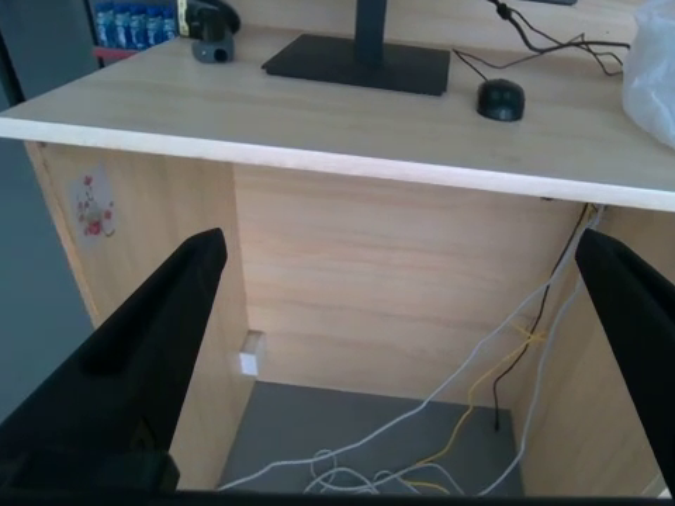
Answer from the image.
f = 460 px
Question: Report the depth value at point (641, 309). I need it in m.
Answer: I'd estimate 0.095 m.

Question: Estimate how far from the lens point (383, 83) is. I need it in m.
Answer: 0.537 m from the camera.

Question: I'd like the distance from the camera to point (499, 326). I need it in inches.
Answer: The depth is 41.2 in.

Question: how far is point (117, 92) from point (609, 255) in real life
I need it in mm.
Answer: Best guess: 497 mm.

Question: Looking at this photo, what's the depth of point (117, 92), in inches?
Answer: Close to 18.9 in.

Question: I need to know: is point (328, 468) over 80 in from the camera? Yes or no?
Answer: no

